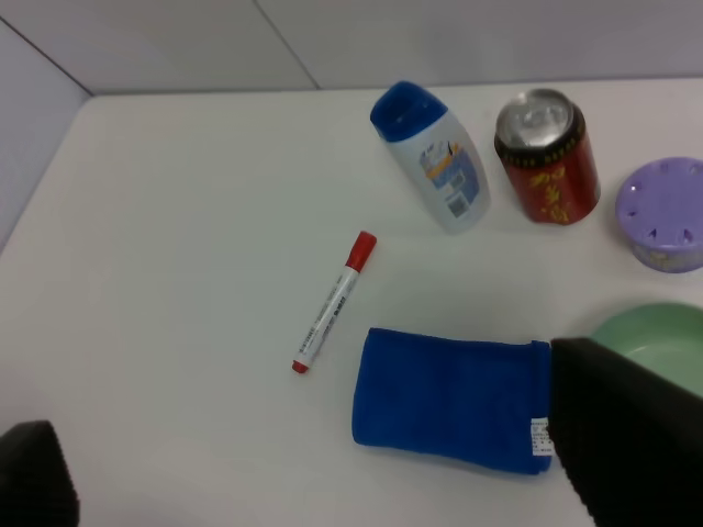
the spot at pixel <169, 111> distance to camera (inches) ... 39.9
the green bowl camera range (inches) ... 20.2
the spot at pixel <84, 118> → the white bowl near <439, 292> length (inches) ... not in this picture
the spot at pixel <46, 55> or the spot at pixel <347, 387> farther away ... spot at pixel <46, 55>
